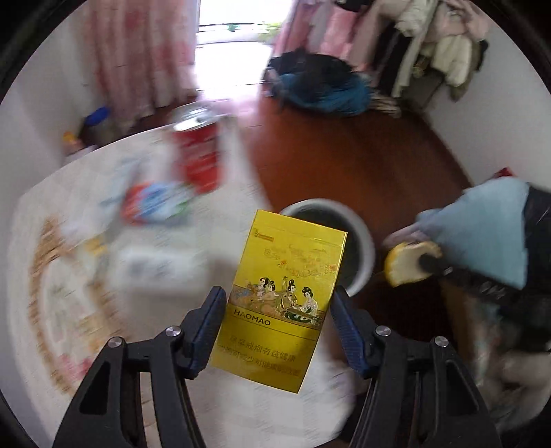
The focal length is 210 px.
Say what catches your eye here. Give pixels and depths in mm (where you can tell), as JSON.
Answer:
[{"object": "yellow HAOMAO cigarette pack", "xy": [286, 296], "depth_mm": 108}, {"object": "white waste bin", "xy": [362, 238], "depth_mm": 477}, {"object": "red can", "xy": [200, 152], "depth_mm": 211}, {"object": "white tablecloth", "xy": [62, 207]}]

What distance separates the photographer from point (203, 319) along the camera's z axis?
0.286ft

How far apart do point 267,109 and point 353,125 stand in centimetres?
51.7

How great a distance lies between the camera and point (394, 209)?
2.900 feet

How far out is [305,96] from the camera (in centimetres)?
90.1

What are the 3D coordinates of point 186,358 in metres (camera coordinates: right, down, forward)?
(-0.035, 0.047, 0.066)

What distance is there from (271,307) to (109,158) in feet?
1.206

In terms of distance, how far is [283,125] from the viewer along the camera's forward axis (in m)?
0.959

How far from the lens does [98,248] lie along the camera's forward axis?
0.683 ft

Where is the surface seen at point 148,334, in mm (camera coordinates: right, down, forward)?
(-144, 110, 186)

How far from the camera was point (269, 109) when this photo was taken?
100.0 centimetres

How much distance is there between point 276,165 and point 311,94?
45.1 centimetres

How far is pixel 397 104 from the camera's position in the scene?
131.4 centimetres

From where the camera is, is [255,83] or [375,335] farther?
[255,83]

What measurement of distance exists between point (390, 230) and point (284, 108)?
2.756ft

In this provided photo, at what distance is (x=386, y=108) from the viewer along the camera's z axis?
1221mm

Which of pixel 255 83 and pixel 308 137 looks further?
pixel 255 83

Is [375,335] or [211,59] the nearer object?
[375,335]
